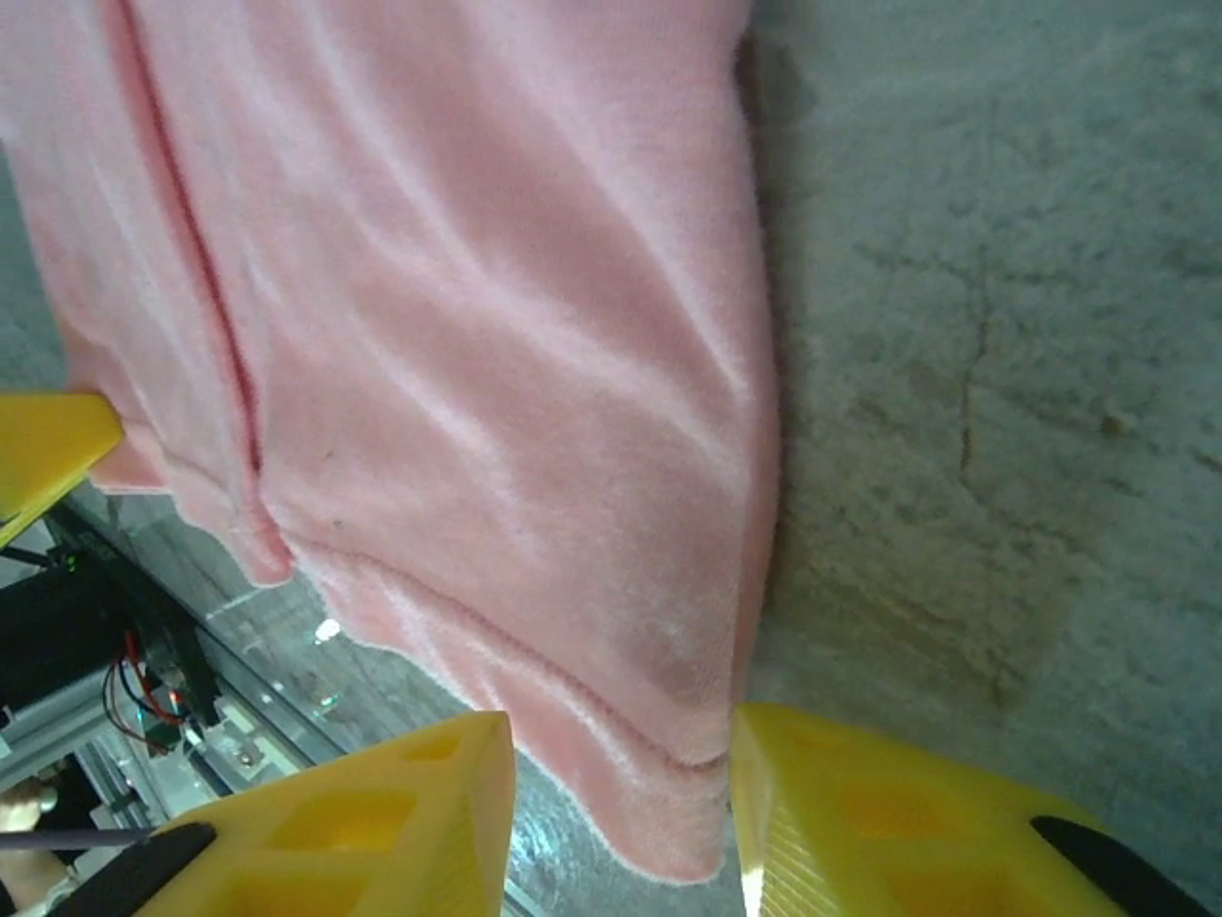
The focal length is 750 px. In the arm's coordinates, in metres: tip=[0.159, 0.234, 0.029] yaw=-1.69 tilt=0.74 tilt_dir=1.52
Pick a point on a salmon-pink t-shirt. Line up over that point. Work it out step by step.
Salmon-pink t-shirt: at (478, 344)
Spot straight below the gripper: (669, 699)
Error right in the image ≈ -0.034 m
Error up in the image ≈ 0.041 m
Image right, in the arm's axes = (cos(yaw), sin(yaw)) = (cos(-1.69), sin(-1.69)) = (-0.119, -0.993)
Image up, in the arm's axes = (-sin(yaw), cos(yaw)) = (0.993, -0.119)
Move = error right * image right + error up * image up = -0.034 * (-0.119, -0.993) + 0.041 * (0.993, -0.119) = (0.045, 0.029) m
Goal = tip + move = (0.159, 0.234) + (0.045, 0.029) = (0.204, 0.263) m
Length of the move = sqrt(0.045^2 + 0.029^2) = 0.054 m
Lined up before moving (within 0.02 m)? 0.054 >= 0.02, so no
